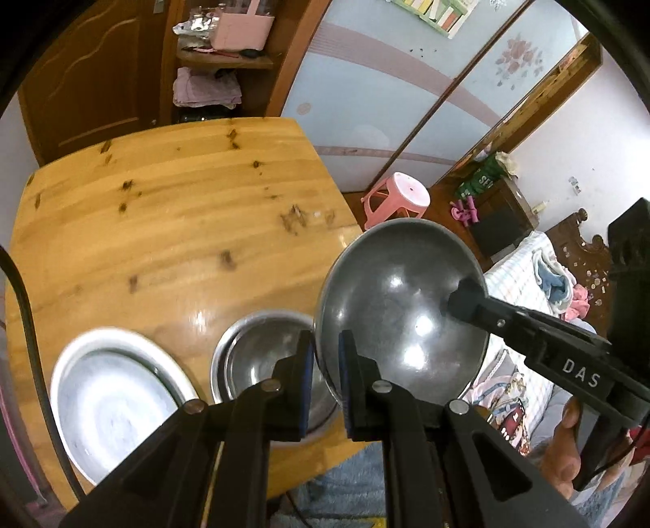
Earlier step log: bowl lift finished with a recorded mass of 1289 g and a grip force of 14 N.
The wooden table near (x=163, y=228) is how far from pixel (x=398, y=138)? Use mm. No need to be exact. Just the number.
1200
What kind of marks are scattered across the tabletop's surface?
Dark wood knots
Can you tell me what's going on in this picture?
A gripper holds a metal bowl above a wooden table with other bowls on it, in a room with a bed, a pink stool and sliding wardrobe doors.
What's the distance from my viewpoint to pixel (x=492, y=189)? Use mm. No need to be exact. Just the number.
1690
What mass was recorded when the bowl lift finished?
1289 g
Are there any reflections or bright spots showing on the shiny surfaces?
Yes, bright highlights from the room's lighting show on the metal bowl held by the gripper.
